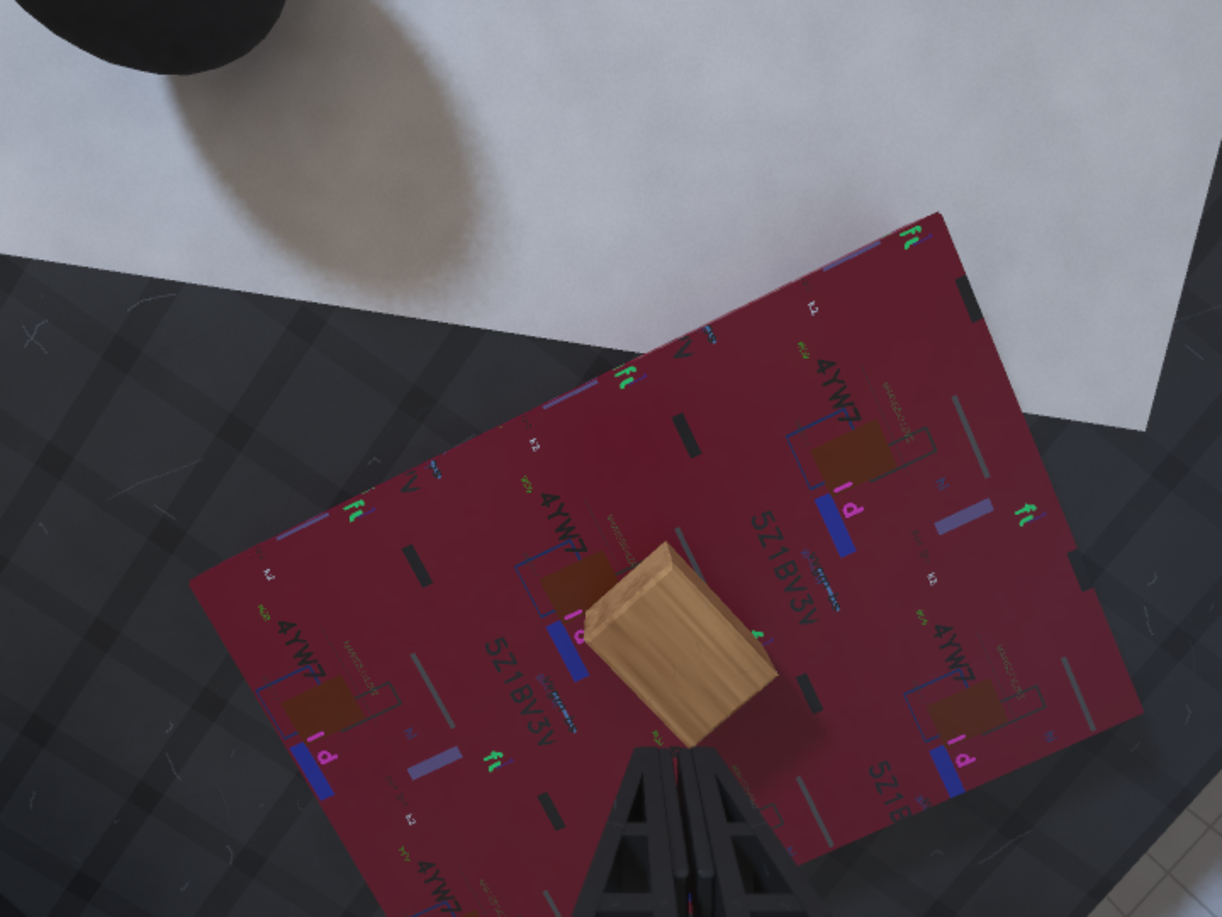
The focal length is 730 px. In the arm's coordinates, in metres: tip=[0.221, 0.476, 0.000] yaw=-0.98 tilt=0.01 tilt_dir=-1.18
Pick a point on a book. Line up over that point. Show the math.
Book: at (790, 508)
Spot straight below the gripper: (648, 614)
Error right in the image ≈ 0.044 m
Error up in the image ≈ 0.024 m
Image right, in the arm's axes = (cos(yaw), sin(yaw)) = (cos(-0.98), sin(-0.98)) = (0.557, -0.830)
Image up, in the arm's axes = (-sin(yaw), cos(yaw)) = (0.830, 0.557)
Move = error right × image right + error up × image up = 0.044 × (0.557, -0.830) + 0.024 × (0.830, 0.557) = (0.044, -0.023) m
Target = tip + move = (0.221, 0.476) + (0.044, -0.023) = (0.265, 0.453) m
Length of the move = √(0.044² + (-0.023)²) = 0.050 m
Already lined up (within 0.02 m)? 0.050 ≥ 0.02, so no
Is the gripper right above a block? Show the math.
Block: at (678, 646)
Spot straight below the gripper: (648, 614)
Error right in the image ≈ 0.008 m
Error up in the image ≈ -0.009 m
Image right, in the arm's axes = (cos(yaw), sin(yaw)) = (cos(-0.98), sin(-0.98)) = (0.557, -0.830)
Image up, in the arm's axes = (-sin(yaw), cos(yaw)) = (0.830, 0.557)
Move = error right × image right + error up × image up = 0.008 × (0.557, -0.830) + (-0.009) × (0.830, 0.557) = (-0.003, -0.012) m
Target = tip + move = (0.221, 0.476) + (-0.003, -0.012) = (0.218, 0.464) m
Length of the move = √((-0.003)² + (-0.012)²) = 0.012 m
Lined up (within 0.02 m)? 0.012 < 0.02, so yes
